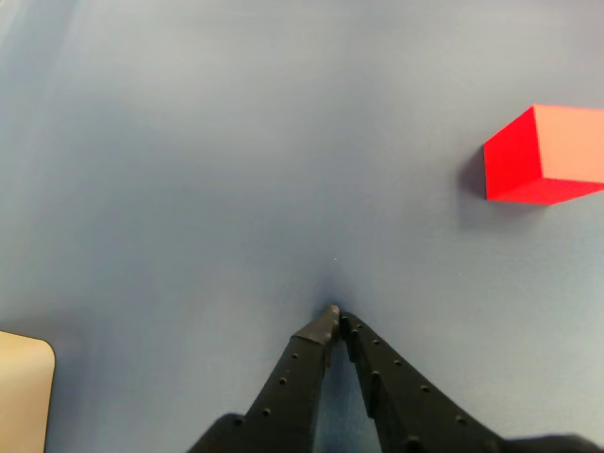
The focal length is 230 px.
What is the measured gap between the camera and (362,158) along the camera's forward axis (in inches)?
5.53

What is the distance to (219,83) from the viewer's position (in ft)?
0.516

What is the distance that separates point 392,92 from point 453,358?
0.155 m

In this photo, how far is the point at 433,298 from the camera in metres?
0.124

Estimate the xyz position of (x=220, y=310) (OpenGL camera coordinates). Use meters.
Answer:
(-0.043, -0.048, -0.133)

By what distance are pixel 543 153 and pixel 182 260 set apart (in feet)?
0.621

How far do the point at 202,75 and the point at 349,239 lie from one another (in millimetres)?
149

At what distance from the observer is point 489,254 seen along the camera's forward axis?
12.5cm

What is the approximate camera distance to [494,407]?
0.114 m

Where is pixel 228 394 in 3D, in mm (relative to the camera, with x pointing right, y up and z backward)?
(-36, -91, -126)

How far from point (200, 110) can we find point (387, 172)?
0.419 feet

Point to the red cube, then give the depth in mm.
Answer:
[547, 156], 101 mm

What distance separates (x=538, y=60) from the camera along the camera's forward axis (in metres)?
0.140

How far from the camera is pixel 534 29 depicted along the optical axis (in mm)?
145

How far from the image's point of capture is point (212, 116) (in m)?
0.154
